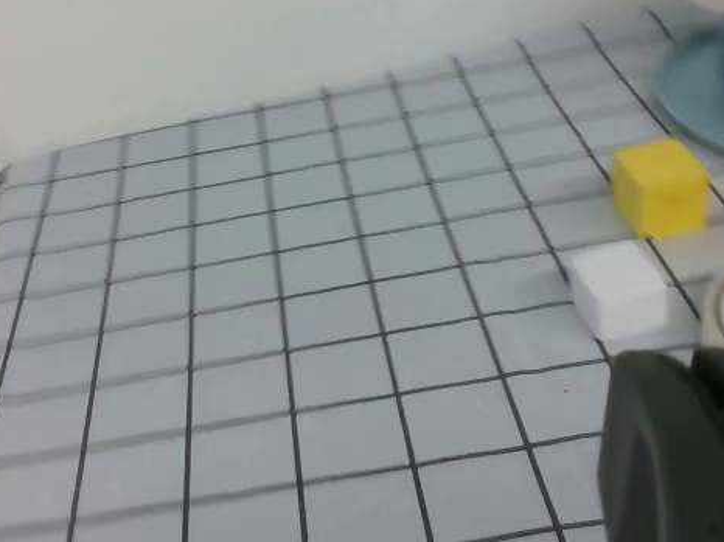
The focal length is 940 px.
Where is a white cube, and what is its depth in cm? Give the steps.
Position in the image: (617, 284)
Edge pixels: (608, 244), (629, 336)
Apparent size = sqrt((629 - 608)^2 + (336 - 244)^2) = 94 px
Actual size ≈ 4.4 cm
Depth = focal length * actual size / apparent size = 940 * 4.4 / 94 = 44.0 cm
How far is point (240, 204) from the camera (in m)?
0.566
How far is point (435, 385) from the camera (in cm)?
42.6
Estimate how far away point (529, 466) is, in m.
0.385
